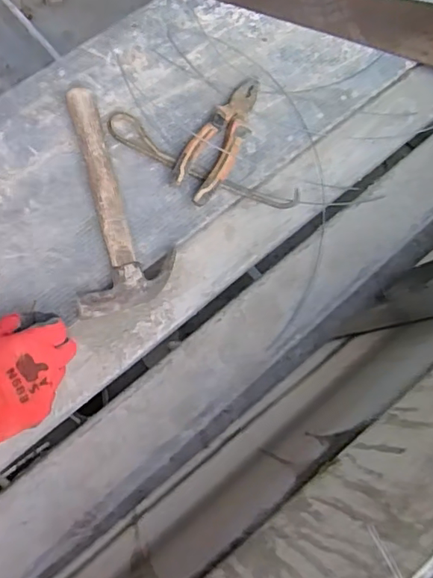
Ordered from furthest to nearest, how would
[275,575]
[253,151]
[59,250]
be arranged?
[253,151] > [59,250] > [275,575]

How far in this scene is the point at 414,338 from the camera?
724mm

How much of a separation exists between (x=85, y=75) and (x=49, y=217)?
0.20 m

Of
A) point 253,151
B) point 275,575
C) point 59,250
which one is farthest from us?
point 253,151

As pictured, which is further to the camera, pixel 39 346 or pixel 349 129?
pixel 349 129

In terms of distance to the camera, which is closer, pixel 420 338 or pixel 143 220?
pixel 143 220

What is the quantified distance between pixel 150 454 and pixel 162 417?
0.122 ft

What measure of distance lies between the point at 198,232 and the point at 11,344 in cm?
26.0

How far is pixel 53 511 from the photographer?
55.1 centimetres

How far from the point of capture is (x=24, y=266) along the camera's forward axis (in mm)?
574

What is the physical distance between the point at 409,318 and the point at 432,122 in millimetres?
268

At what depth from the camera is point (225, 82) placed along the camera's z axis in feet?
2.16

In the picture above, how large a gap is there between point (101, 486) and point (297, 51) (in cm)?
58.0

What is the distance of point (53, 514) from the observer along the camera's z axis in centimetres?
55.1

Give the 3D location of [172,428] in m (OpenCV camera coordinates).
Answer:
(-0.052, 0.140, 0.587)

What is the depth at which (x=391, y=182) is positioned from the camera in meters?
0.70

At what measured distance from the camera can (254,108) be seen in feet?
2.15

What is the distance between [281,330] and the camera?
63.0 cm

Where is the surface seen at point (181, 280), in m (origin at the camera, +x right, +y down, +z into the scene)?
(-0.044, -0.014, 0.621)

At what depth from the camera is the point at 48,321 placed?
1.678 feet

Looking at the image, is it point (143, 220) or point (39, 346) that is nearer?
point (39, 346)

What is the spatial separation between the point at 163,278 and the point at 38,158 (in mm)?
217

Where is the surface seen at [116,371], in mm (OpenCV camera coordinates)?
(-115, 86, 590)
